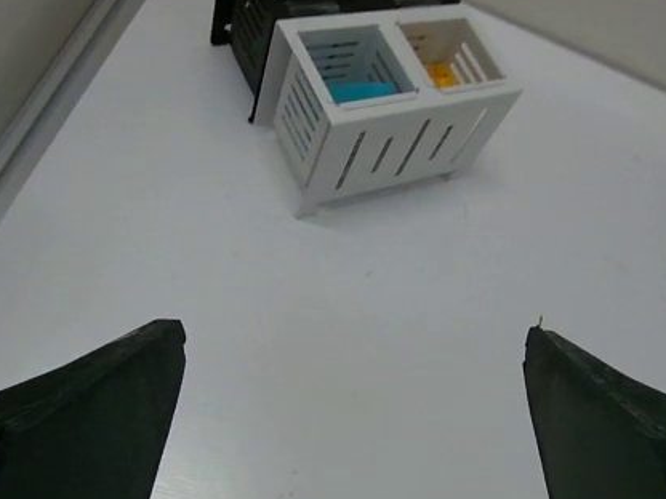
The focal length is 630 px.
Q: How much distance separates the camera from the spot at pixel 509,98? Use millimeters. Return JSON.
A: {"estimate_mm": 537}
Q: Along the viewing direction, how far away is the spot at pixel 77,242? Use millimeters. Return JSON.
A: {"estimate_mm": 504}
Q: For this image, determine the depth of the spot at pixel 92,194. Use millimeters. Return JSON.
A: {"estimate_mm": 528}
Q: distance the spot at pixel 18,176 and the spot at pixel 312,383
Use millimeters. Return JSON.
A: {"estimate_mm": 292}
Q: Guess how far the spot at pixel 252,18 is from the lens. Use millimeters. Return JSON.
A: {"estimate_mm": 552}
Q: Is the spot at pixel 23,368 further back in the scene than the spot at pixel 18,176? Return JSON.
A: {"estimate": false}
Q: What's the distance from my viewpoint to the spot at pixel 312,383? Use millimeters. Return JSON.
A: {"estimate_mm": 495}
Q: How far apart are the spot at pixel 77,242 and the spot at pixel 509,98 in real space, point to point? Use millimeters. Return JSON.
A: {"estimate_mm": 375}
